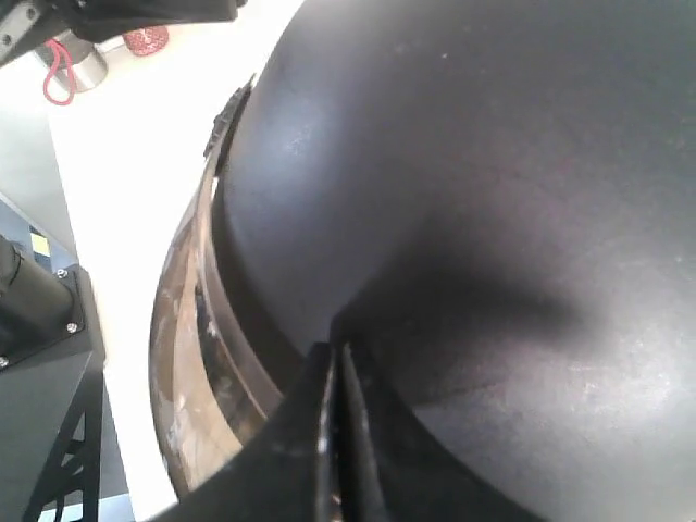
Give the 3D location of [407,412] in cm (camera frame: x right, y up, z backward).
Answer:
(1.0, -2.8, -8.7)

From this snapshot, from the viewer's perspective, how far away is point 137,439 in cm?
44.9

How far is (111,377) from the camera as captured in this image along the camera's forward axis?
482 millimetres

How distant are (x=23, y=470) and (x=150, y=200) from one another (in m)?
0.280

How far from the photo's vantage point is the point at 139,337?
19.70 inches

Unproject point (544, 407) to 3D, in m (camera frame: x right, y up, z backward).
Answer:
(0.039, -0.033, -0.105)

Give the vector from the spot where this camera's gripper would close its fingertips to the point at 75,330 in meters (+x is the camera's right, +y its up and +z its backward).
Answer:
(-0.249, -0.054, -0.379)

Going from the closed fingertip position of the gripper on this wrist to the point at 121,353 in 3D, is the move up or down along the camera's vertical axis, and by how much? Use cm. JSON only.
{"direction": "down", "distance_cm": 7.5}

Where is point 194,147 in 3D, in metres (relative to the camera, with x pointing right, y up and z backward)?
(-0.176, 0.104, -0.624)

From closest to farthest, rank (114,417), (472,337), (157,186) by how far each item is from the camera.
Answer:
(472,337), (114,417), (157,186)

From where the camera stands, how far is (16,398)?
46.8 centimetres

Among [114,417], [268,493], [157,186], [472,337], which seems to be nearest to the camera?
[268,493]

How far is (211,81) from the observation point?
26.87 inches

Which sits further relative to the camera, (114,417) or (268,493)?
(114,417)

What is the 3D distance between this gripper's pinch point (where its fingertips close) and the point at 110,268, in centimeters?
49.1

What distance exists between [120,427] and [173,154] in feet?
1.003

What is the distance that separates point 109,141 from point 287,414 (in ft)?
2.120

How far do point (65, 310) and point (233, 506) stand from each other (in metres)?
0.514

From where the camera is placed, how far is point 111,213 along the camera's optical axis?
23.19 inches

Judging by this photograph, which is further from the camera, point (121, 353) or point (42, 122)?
point (42, 122)

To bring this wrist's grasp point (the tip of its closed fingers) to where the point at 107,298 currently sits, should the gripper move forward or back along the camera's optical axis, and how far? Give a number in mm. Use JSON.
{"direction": "forward", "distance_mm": 409}

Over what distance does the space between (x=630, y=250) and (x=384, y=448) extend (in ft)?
0.198

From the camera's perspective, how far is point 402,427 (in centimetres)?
8.2

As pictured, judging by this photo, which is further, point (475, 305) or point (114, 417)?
point (114, 417)

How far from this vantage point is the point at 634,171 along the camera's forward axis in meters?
0.103

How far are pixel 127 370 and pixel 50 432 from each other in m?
0.074

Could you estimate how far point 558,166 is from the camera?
10.8 cm
